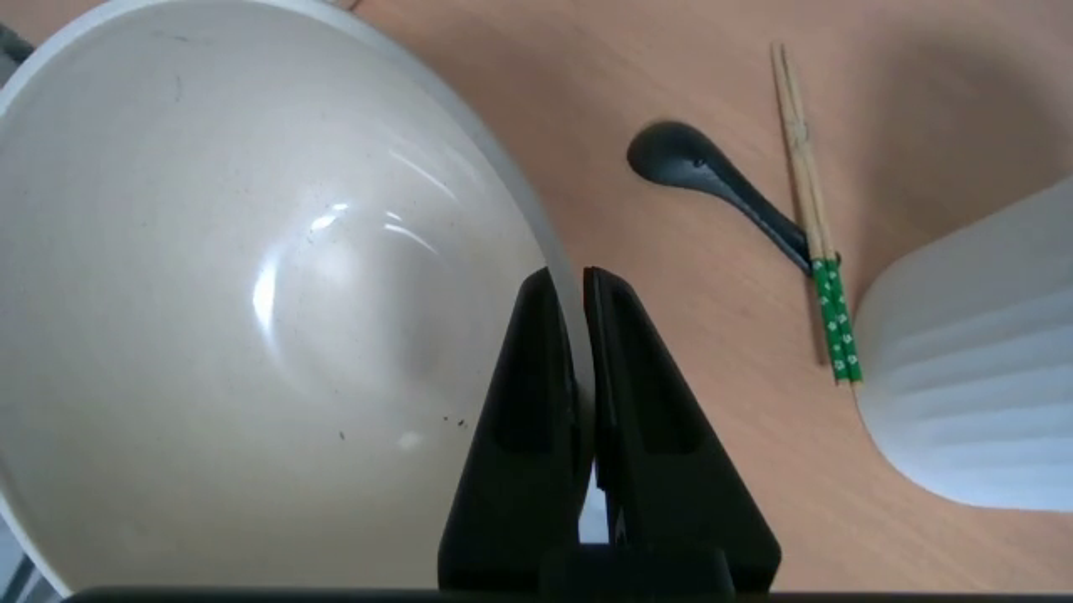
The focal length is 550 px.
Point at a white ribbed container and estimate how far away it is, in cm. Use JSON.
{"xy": [990, 369], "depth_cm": 22.2}
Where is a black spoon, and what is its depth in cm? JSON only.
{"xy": [713, 176], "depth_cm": 30.8}
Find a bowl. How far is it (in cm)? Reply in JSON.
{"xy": [252, 319], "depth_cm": 16.6}
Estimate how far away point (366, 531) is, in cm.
15.5
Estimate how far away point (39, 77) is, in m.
0.110
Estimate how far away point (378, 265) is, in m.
0.164
